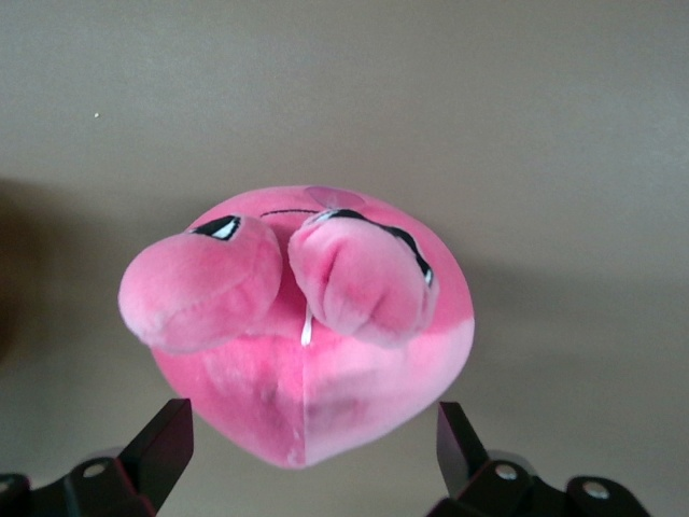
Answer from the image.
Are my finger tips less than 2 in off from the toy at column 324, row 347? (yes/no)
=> yes
